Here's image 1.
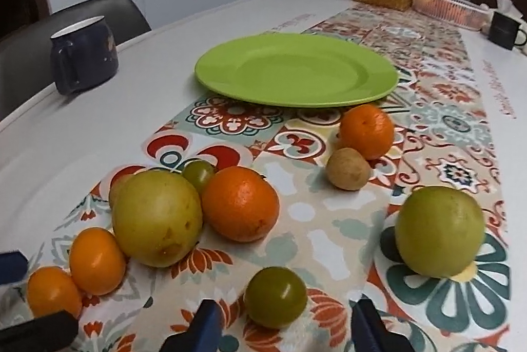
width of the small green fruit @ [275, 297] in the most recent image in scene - 2.9 centimetres.
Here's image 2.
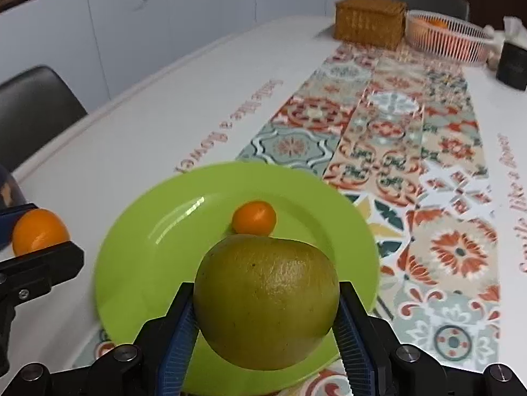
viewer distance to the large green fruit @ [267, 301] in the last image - 8.8 centimetres.
